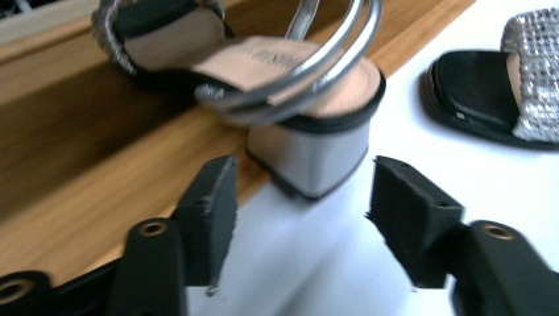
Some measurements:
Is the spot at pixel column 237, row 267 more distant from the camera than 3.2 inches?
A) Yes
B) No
A
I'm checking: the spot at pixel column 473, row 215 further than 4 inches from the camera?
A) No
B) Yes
B
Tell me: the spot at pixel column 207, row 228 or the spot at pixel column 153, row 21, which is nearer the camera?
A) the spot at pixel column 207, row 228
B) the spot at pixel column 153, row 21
A
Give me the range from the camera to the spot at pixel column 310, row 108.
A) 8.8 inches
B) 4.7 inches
B
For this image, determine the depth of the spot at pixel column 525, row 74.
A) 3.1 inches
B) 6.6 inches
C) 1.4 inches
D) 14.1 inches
B
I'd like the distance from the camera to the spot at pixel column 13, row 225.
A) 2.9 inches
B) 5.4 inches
B
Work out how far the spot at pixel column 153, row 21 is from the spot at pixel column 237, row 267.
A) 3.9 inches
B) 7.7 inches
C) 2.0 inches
B
